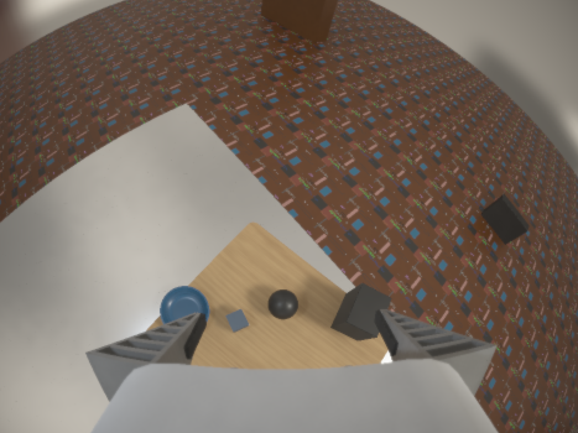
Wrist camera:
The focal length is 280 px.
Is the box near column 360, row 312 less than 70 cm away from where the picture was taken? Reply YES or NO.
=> YES
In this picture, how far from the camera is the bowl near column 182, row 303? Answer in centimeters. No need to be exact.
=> 42 cm
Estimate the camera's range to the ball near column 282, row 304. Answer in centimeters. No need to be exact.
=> 40 cm
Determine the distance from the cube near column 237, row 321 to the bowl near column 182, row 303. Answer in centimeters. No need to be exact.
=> 10 cm
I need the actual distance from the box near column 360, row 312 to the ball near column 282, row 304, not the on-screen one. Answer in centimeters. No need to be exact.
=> 12 cm
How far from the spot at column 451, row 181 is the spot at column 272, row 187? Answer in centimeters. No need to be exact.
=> 122 cm
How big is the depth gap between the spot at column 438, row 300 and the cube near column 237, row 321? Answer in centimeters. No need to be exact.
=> 83 cm
